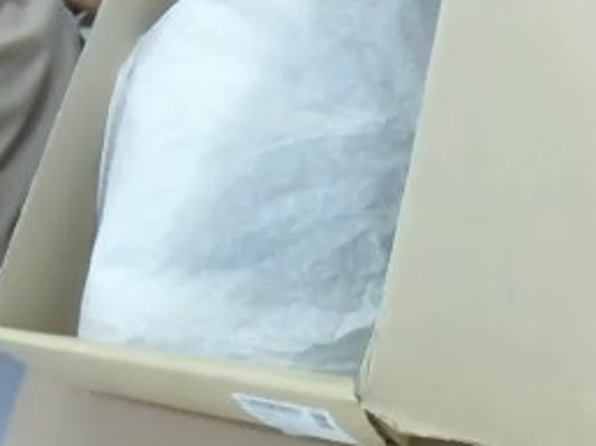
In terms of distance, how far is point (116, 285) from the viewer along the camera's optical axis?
40.6 cm

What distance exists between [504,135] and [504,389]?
12.5cm

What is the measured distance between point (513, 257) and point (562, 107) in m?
0.092

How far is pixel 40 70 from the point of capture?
706 millimetres

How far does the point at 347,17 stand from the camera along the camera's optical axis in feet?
1.539

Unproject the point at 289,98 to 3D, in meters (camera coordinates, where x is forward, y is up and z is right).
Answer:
(0.431, 0.065, -0.004)

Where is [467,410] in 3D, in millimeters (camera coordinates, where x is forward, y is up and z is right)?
(354, -80, 75)

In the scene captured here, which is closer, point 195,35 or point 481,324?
point 481,324

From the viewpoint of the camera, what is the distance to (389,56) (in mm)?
464

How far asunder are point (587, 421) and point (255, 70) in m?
0.242

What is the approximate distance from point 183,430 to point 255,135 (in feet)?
0.620

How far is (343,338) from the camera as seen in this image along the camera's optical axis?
400mm

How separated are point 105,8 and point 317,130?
0.554ft

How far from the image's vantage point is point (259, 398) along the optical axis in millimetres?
385

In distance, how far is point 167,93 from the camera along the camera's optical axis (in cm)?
44.6

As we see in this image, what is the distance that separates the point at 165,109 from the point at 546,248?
0.208 m

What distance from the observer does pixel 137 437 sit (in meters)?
0.497

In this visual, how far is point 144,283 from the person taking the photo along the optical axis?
0.398 m

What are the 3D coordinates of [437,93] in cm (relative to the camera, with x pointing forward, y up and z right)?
(40.2, 6.3, 6.8)
